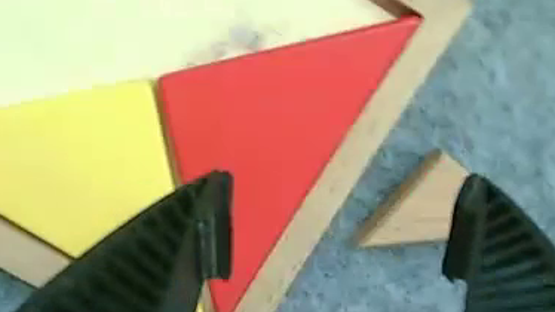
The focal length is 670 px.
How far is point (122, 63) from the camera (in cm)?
17.3
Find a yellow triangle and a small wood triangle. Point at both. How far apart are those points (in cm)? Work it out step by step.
Yellow triangle: at (36, 156), depth ≈ 16.8 cm
Small wood triangle: at (413, 207), depth ≈ 17.5 cm
Difference across the image ≈ 9.7 cm
Depth difference = 17.5 - 16.8 = 0.7 cm
Total distance = √(difference across the image² + depth difference²) = √(9.7² + 0.7²) = 9.7 cm
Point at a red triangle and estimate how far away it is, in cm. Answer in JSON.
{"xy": [290, 101], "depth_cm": 17.0}
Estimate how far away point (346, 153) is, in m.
0.173
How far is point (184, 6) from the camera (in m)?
0.173
